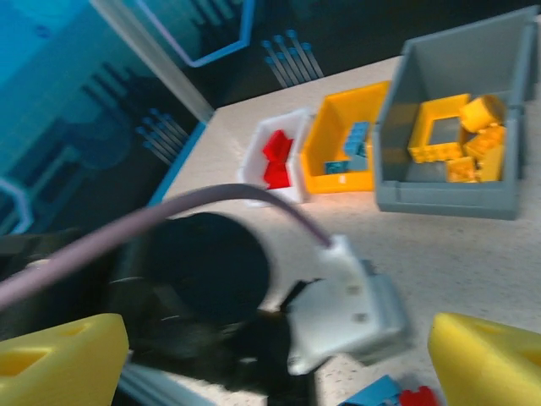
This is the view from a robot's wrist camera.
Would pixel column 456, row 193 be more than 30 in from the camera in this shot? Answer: No
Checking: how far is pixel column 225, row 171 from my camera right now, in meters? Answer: 0.790 m
